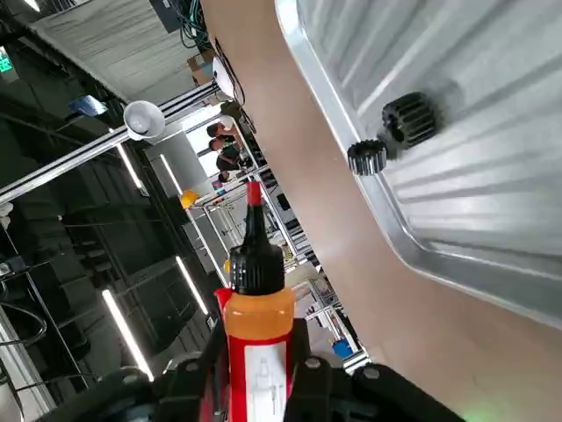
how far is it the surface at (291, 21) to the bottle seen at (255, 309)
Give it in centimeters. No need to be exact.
Around 19 centimeters.

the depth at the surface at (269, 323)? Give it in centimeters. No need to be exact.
Around 12 centimeters.

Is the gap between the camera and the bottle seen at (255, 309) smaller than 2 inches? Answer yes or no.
No.

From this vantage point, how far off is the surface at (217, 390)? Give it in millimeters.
Around 118 millimeters.

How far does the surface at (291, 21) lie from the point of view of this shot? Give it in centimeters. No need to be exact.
Around 22 centimeters.

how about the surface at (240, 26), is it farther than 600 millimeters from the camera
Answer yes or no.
No.

